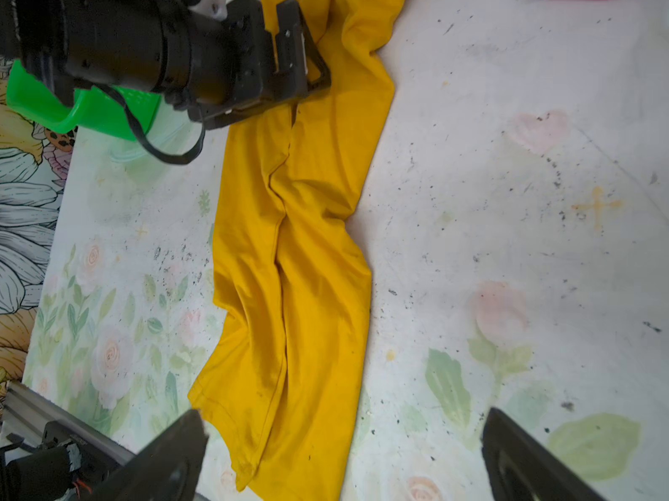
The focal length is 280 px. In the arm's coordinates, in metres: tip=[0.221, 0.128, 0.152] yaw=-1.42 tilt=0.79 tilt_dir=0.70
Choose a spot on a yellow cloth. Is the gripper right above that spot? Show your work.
Yellow cloth: at (279, 382)
Where the gripper would land: (426, 362)
Offset right in the image ≈ -0.137 m
Offset up in the image ≈ -0.023 m
Image right, in the arm's axes = (cos(yaw), sin(yaw)) = (cos(-1.42), sin(-1.42)) = (0.150, -0.989)
Image up, in the arm's axes = (-sin(yaw), cos(yaw)) = (0.989, 0.150)
Move = offset right · image right + offset up · image up = -0.137 · (0.150, -0.989) + (-0.023) · (0.989, 0.150) = (-0.043, 0.132) m
Target = tip + move = (0.221, 0.128) + (-0.043, 0.132) = (0.178, 0.260) m
Length of the move = √((-0.043)² + 0.132²) = 0.139 m
Lined up (within 0.02 m)? 0.139 ≥ 0.02, so no
